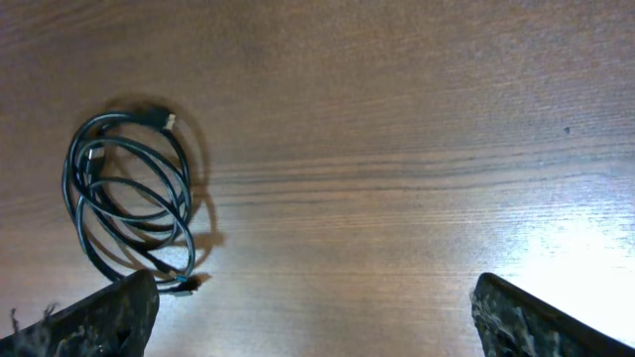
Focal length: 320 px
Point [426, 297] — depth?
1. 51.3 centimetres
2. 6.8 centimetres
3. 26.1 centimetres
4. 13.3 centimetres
3
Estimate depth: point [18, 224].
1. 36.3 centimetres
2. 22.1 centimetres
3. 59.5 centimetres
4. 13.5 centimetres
1
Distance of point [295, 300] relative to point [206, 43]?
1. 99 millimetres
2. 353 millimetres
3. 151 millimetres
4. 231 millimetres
4
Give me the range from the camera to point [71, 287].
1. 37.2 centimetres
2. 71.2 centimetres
1
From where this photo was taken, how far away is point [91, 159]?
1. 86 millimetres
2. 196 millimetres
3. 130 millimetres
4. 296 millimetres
4
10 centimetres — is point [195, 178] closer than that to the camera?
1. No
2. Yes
1
